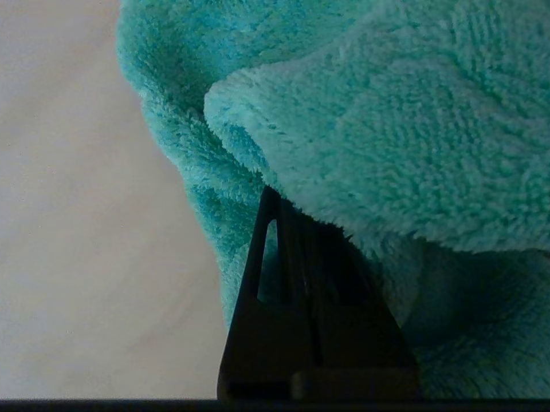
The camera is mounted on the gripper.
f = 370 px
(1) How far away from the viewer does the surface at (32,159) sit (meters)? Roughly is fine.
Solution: Depth: 0.13 m.
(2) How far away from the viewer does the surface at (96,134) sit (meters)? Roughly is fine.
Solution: Depth: 0.13 m.
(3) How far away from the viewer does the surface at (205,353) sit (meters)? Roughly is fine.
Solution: Depth: 0.13 m.
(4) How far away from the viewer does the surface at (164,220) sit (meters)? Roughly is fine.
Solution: Depth: 0.13 m.
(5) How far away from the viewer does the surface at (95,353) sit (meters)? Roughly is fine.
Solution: Depth: 0.13 m.
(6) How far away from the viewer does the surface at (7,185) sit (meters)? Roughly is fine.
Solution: Depth: 0.14 m.
